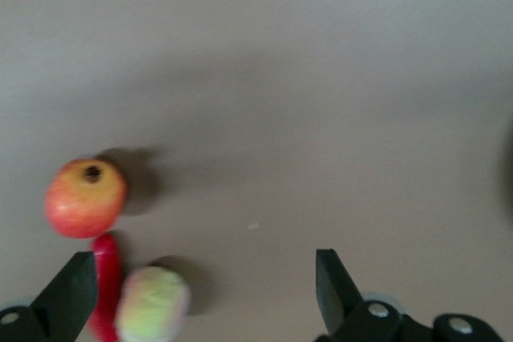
**Could you estimate how far the red chili is from the camera?**
41.5 centimeters.

**width of the pomegranate?**
7.6 centimeters.

**how far between the pomegranate @ column 87, row 198 and the red chili @ column 106, row 273**
10.8 centimeters.

**What is the distance between the camera and the pomegranate?**
36.4 centimeters.

